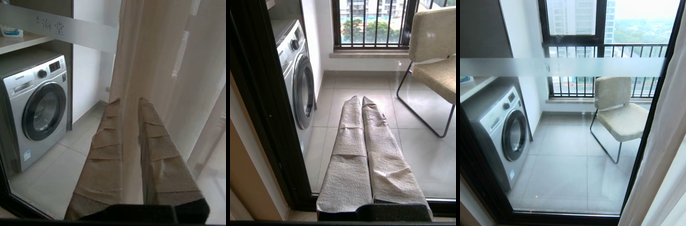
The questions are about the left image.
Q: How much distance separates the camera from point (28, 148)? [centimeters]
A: 154.1
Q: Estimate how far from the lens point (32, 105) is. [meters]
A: 1.404
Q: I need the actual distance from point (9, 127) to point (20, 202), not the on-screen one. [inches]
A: 19.4
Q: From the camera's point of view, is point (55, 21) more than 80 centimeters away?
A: no
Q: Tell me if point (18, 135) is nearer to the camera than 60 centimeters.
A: no
